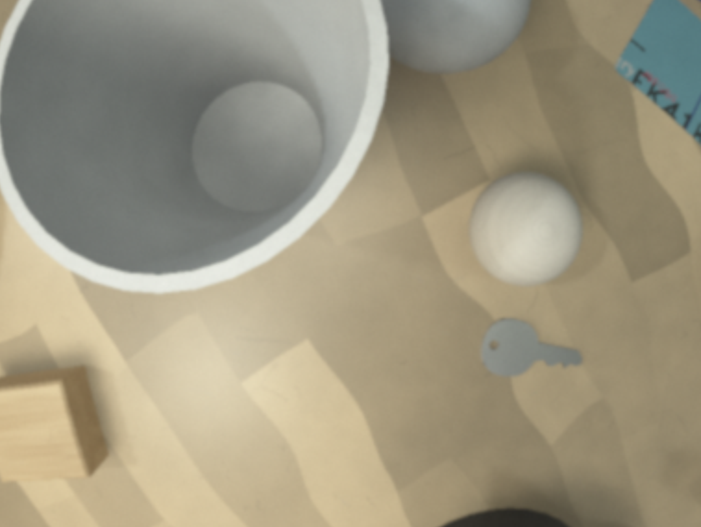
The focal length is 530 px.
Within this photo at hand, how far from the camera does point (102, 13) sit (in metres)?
0.104

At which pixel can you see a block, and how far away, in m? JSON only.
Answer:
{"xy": [43, 424], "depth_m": 0.175}

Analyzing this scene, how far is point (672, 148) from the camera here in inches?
7.63

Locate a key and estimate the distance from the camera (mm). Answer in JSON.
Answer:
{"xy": [520, 348], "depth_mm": 197}

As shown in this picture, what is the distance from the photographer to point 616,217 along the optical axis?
7.72 inches

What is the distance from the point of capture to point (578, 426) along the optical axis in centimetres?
20.3

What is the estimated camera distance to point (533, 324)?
0.199 meters

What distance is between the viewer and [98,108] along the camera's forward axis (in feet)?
0.400

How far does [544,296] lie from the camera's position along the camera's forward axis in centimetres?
19.8

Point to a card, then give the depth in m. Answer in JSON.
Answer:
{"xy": [700, 84], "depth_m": 0.191}

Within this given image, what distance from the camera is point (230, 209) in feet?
0.608

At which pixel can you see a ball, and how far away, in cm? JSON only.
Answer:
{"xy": [526, 228], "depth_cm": 15.7}

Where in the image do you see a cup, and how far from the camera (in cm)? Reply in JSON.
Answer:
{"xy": [187, 87], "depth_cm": 16.4}
